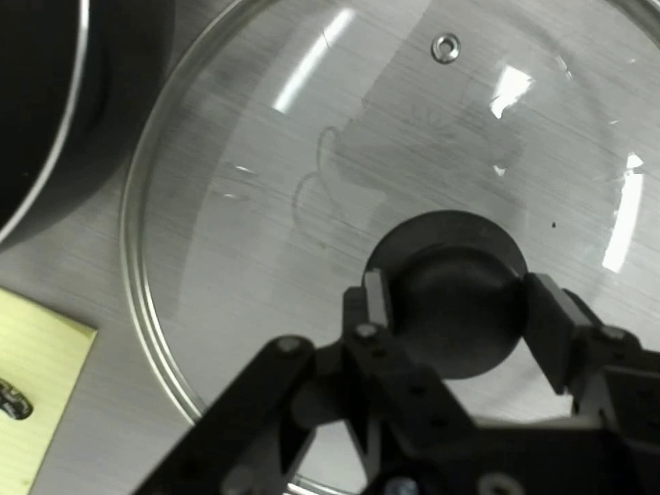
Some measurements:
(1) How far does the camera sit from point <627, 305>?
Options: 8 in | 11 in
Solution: 11 in
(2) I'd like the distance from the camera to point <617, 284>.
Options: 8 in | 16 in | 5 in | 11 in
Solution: 11 in
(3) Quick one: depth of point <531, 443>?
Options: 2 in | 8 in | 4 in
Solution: 4 in
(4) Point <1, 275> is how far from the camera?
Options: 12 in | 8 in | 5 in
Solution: 12 in
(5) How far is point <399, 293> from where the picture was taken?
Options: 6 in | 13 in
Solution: 6 in
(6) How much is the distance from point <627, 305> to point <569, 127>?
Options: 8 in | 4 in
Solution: 4 in
